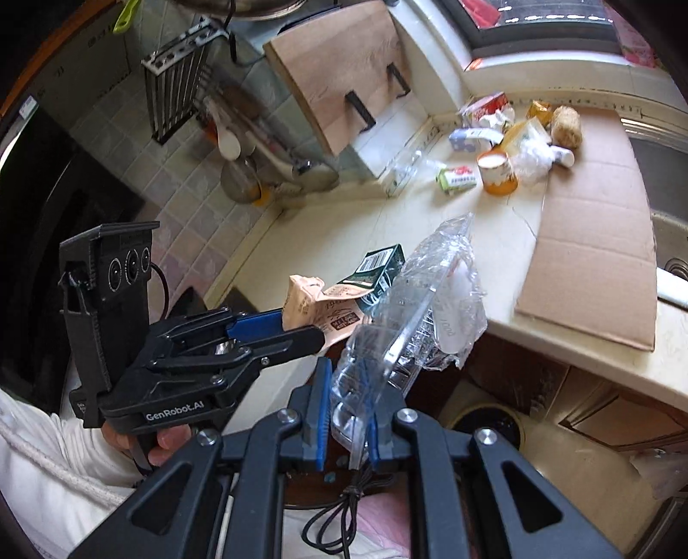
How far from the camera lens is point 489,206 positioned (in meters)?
0.322

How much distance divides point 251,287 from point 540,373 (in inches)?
26.58

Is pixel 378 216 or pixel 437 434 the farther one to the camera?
pixel 378 216

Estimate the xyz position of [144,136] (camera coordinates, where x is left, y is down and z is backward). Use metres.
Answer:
(0.627, -0.501, -0.527)

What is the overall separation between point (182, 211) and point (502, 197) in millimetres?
837

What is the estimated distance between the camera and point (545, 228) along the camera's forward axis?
239mm

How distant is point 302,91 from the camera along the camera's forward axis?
278 mm

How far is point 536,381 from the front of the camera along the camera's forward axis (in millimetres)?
301

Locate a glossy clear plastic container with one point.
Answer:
(413, 309)

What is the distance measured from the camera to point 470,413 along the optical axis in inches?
25.61

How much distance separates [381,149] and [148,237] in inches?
17.95

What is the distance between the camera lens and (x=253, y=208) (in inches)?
32.44

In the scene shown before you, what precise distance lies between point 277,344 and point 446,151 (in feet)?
1.704

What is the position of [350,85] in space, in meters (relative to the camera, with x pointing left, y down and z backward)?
(-0.009, -0.342, -0.328)

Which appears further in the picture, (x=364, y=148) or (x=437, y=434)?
(x=364, y=148)

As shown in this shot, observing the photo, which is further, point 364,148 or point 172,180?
point 172,180

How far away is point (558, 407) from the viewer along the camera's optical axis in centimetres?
35.8

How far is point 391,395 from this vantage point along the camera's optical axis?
0.093 meters
